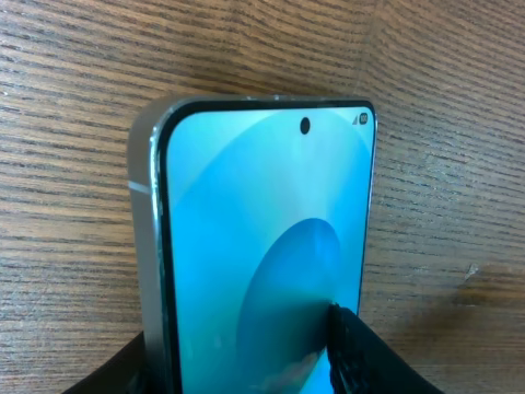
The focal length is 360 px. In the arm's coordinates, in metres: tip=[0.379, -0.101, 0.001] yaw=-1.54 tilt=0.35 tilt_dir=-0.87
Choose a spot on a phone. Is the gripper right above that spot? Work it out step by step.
Phone: pixel (251, 165)
Where the gripper would land: (261, 323)
Error right in the picture ≈ -0.007 m
Error up in the picture ≈ 0.045 m
Picture right, in the arm's axes = (cos(yaw), sin(yaw)) = (cos(-1.54), sin(-1.54)) = (0.031, -1.000)
Picture up, in the arm's axes = (-sin(yaw), cos(yaw)) = (1.000, 0.031)
Move = error right × picture right + error up × picture up = -0.007 × (0.031, -1.000) + 0.045 × (1.000, 0.031) = (0.045, 0.008) m
New position = tip + move = (0.379, -0.101) + (0.045, 0.008) = (0.424, -0.093) m
Distance to move = √(0.045² + 0.008²) = 0.046 m
Lined up (within 0.02 m)? 0.046 ≥ 0.02, so no
